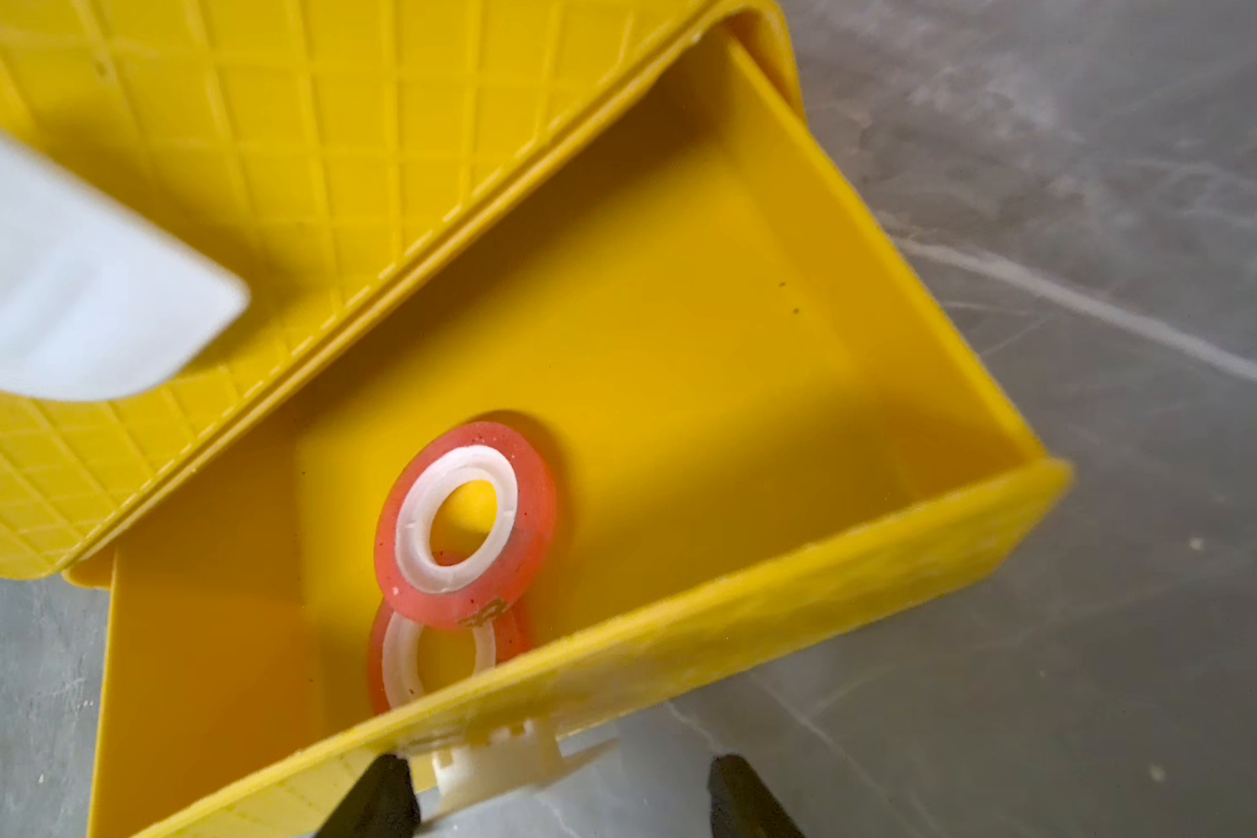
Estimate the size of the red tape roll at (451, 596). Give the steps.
True span ~ 5.4 cm
Opposite edges: (414, 620), (518, 433)
Apparent span = sqrt((518 - 414)**2 + (620 - 433)**2) = 214 px
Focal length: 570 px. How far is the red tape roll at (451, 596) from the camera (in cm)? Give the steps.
Depth = focal length * true span / apparent span = 570 * 5.4 / 214 = 14.4 cm
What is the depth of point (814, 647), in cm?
11.5
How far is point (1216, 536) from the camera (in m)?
0.090
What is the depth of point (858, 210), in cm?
7.9
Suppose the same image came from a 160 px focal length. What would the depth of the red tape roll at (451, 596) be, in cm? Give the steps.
Depth = focal length * true span / apparent span = 160 * 5.4 / 214 = 4.0 cm
